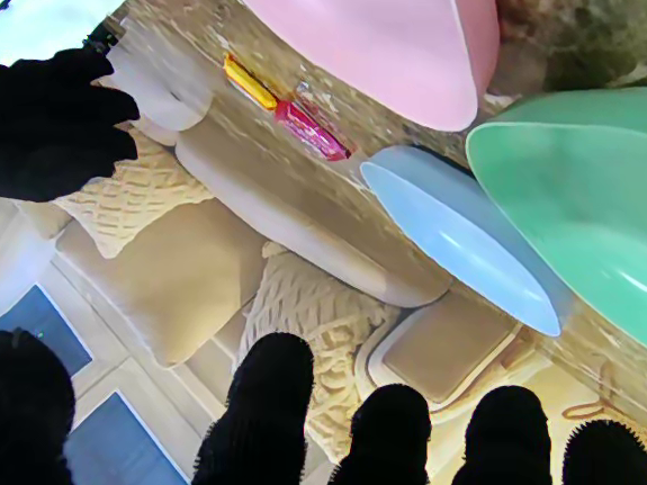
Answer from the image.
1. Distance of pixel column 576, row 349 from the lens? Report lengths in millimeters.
467 millimeters
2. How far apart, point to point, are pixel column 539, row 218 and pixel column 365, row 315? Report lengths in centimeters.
47.1 centimeters
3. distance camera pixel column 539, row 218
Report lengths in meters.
0.231 meters
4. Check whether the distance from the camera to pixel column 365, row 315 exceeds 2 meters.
no
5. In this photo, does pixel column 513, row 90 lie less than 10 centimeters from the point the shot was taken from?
no
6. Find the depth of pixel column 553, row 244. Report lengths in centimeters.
24.0 centimeters
